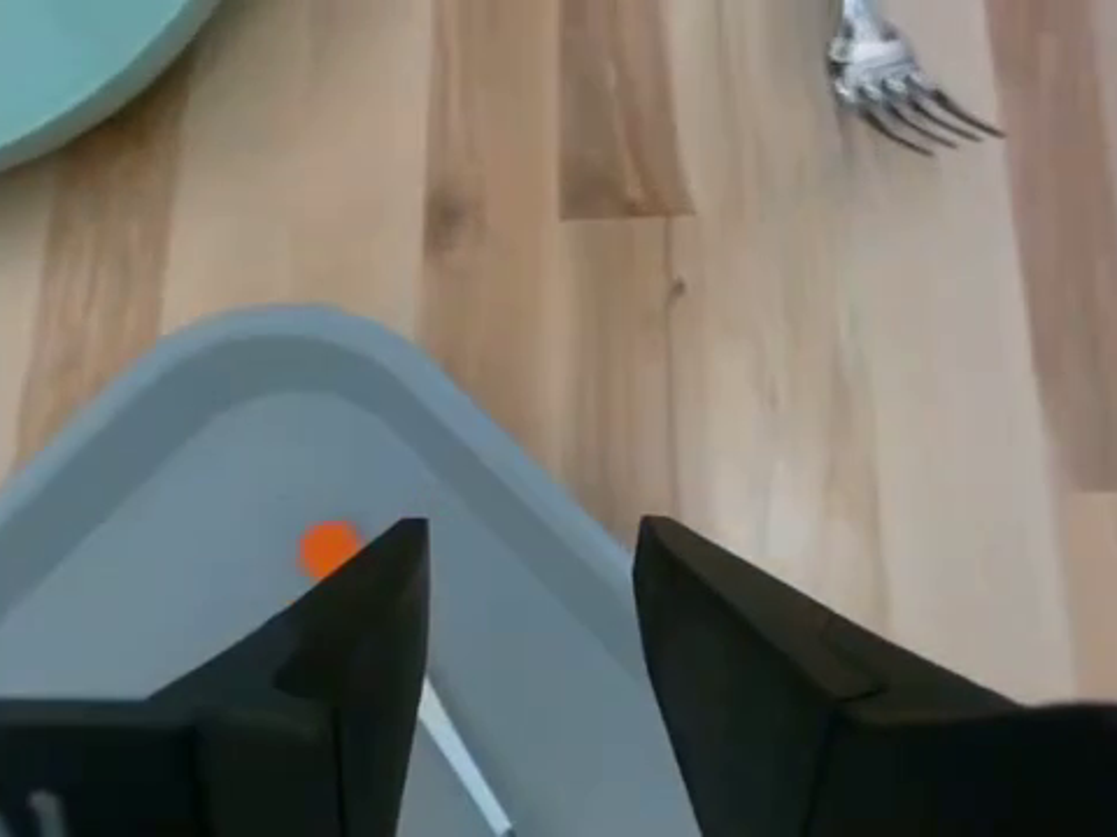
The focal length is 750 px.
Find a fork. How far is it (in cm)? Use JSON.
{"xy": [885, 89], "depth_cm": 23.4}
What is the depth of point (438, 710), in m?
0.209
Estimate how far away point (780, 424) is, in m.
0.217
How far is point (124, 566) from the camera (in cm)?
23.1
